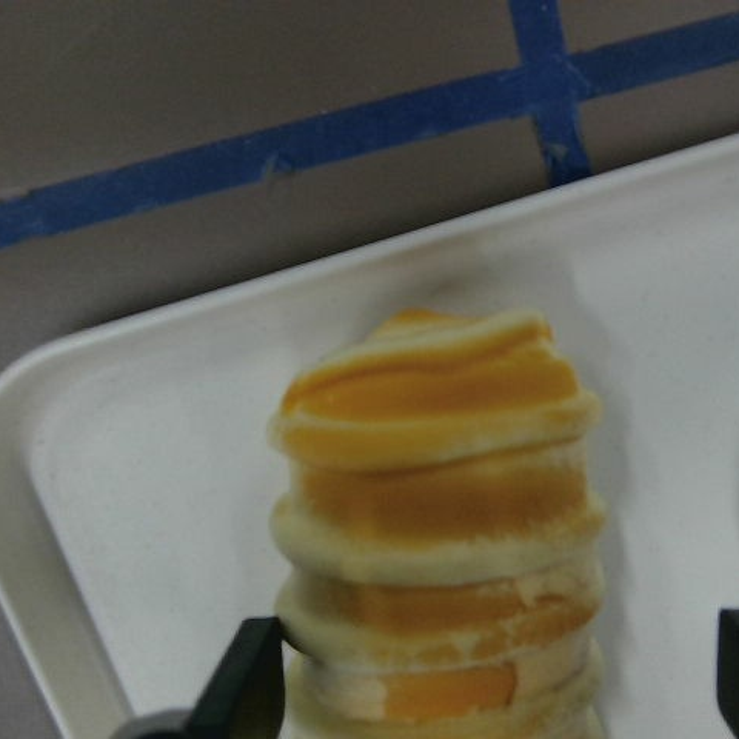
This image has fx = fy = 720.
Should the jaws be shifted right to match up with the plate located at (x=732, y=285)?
yes
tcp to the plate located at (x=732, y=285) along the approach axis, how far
0.4 inches
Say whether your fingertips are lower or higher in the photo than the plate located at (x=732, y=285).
lower
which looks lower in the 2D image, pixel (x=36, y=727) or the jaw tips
pixel (x=36, y=727)
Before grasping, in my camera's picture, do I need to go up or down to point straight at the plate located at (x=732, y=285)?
up
